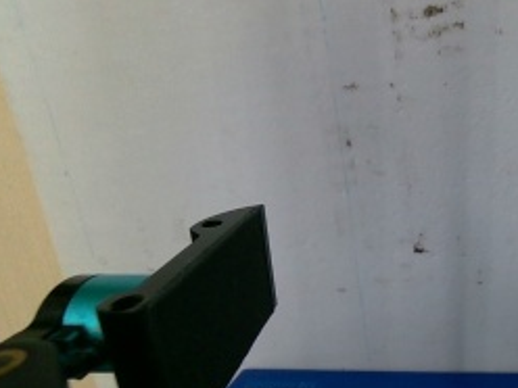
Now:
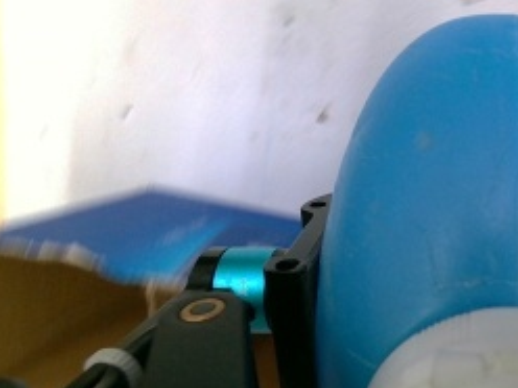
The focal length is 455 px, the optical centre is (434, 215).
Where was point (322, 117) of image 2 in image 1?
[419, 250]
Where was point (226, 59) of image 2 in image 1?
[288, 208]
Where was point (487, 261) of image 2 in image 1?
out of view
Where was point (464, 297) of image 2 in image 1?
out of view
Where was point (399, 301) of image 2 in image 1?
out of view
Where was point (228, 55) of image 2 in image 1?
[289, 203]
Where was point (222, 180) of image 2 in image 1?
[319, 345]
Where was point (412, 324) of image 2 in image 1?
out of view
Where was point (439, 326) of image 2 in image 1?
out of view
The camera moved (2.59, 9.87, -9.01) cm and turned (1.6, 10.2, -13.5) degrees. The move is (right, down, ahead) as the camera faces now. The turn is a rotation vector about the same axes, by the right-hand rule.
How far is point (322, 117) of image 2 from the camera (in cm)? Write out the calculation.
Same point in image 1: (419, 250)
Lens distortion: small
Without the rotation = (419, 250) rotated by (-1.6, -10.2, 13.5) degrees = (328, 249)
Parallax in y = 249 - 117 = 132 px
Pixels from centre = 249 - 215 = 34 px
Depth = (focal length × move down - pixels from centre × move ahead) / parallax = (455 × 9.87 - 34 × (-9.01)) / 132 = (4490.85 - (-306.34)) / 132 = 4797.19 / 132 = 36.3 cm
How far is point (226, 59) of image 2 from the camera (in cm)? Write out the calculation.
Same point in image 1: (288, 208)
Lens distortion: small
Without the rotation = (288, 208) rotated by (-1.6, -10.2, 13.5) degrees = (198, 174)
Parallax in y = 174 - 59 = 115 px
Pixels from centre = 174 - 215 = -41 px
Depth = (focal length × move down - pixels from centre × move ahead) / parallax = (455 × 9.87 - (-41) × (-9.01)) / 115 = (4490.85 - 369.41) / 115 = 4121.44 / 115 = 35.8 cm
